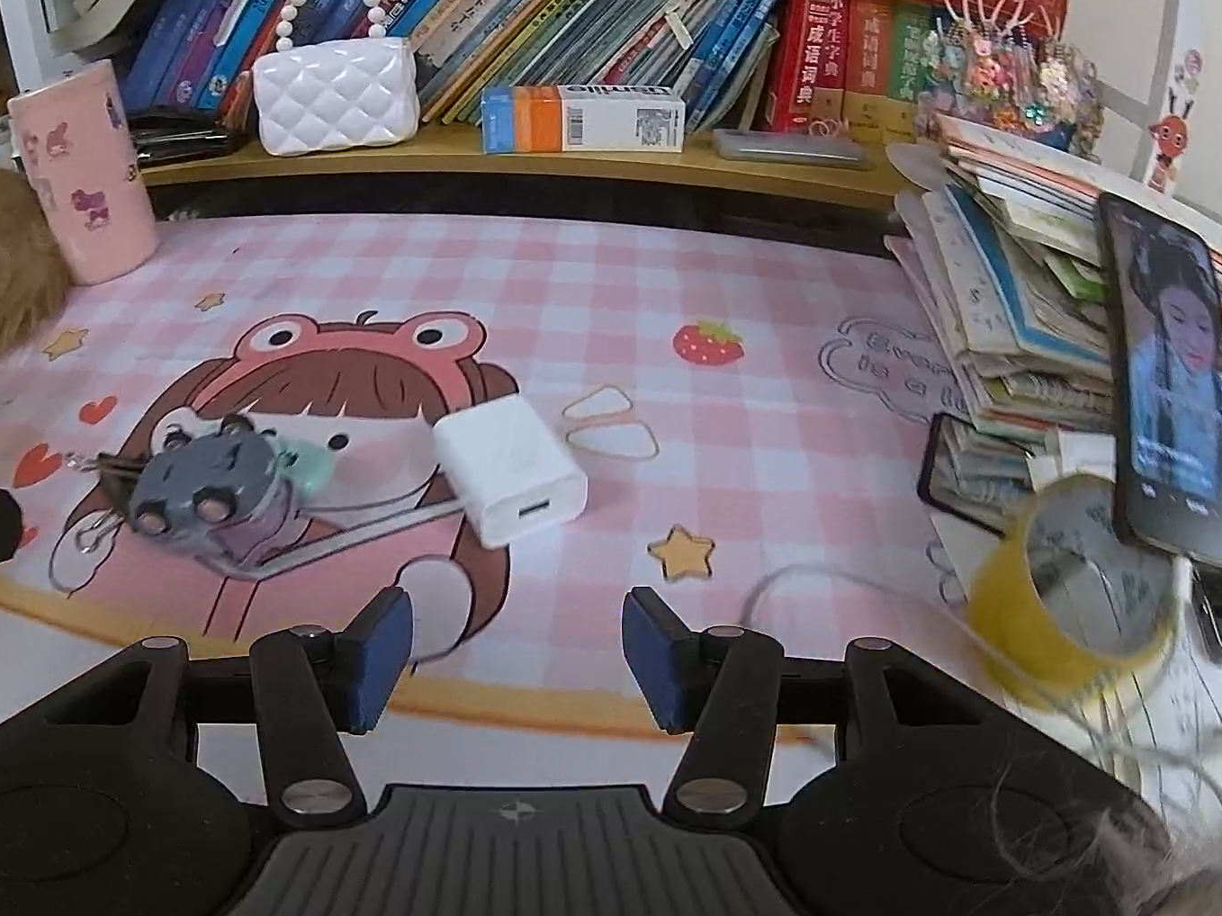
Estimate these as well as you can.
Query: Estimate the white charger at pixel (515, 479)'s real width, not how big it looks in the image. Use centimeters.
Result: About 4.3 cm, judging by the image.
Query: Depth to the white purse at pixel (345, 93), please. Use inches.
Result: Maybe 17.4 in.
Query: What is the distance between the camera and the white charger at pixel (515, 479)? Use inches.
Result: Maybe 9.5 in.
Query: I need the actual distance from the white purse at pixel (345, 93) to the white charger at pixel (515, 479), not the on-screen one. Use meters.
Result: roughly 0.360 m
